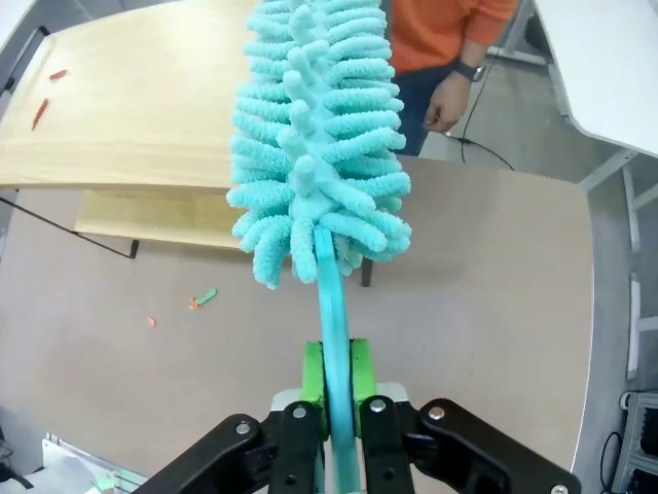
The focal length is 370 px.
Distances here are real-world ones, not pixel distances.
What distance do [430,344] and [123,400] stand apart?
51.3 cm

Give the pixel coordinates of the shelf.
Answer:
[145, 124]

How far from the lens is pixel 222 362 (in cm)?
55.0

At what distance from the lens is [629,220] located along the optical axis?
48.47 inches

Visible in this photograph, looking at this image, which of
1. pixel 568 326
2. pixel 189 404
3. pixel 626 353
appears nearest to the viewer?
pixel 568 326

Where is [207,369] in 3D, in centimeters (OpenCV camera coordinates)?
(-17.9, 17.4, 55.1)

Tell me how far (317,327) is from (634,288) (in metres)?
1.451

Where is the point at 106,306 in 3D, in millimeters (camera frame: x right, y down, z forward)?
(-390, 86, 599)

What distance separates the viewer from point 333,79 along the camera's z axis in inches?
5.34

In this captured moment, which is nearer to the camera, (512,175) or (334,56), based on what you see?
(334,56)

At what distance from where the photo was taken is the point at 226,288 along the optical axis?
22.80 inches

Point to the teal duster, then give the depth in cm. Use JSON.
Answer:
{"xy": [314, 135], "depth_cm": 13.3}

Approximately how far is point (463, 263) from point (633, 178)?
1491mm

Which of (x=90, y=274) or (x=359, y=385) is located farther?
(x=90, y=274)

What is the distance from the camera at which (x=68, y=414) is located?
558 mm

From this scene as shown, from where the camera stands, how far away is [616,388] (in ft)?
3.605

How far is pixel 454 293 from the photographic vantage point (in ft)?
1.649

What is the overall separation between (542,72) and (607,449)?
5.603 ft

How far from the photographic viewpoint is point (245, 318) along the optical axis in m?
0.561
